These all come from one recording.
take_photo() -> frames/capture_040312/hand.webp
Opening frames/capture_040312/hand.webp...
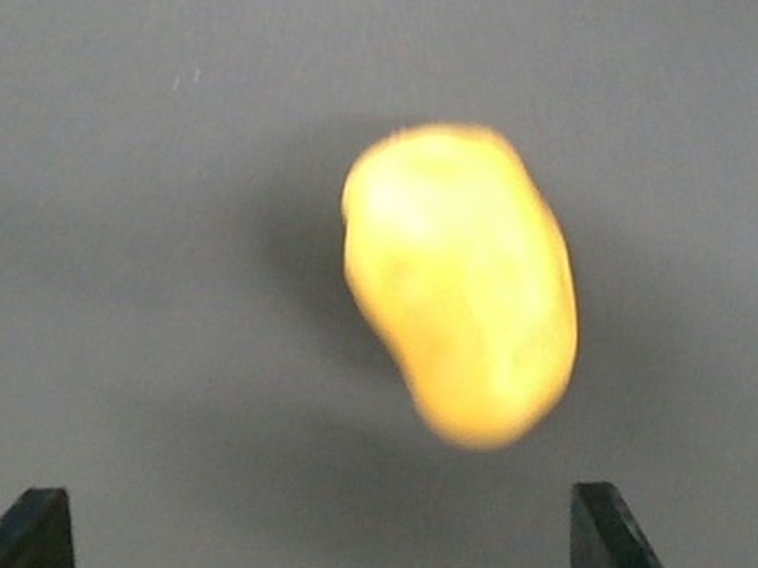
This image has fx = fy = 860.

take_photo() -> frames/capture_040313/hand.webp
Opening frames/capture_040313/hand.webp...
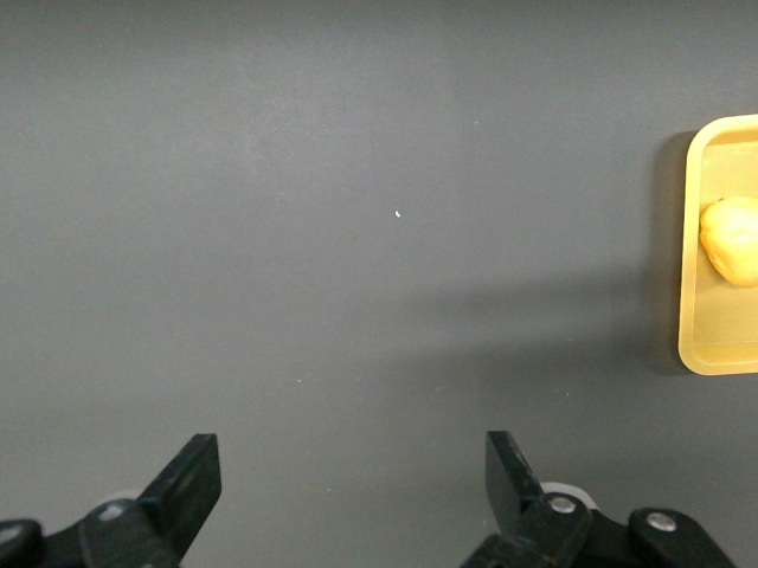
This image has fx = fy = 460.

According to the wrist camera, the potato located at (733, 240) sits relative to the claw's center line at 8 centimeters up.
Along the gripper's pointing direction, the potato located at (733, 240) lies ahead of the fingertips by 27 centimeters.
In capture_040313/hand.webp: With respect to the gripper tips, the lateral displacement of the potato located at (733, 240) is 34 centimeters right.
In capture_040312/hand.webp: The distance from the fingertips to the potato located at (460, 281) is 8 centimeters.
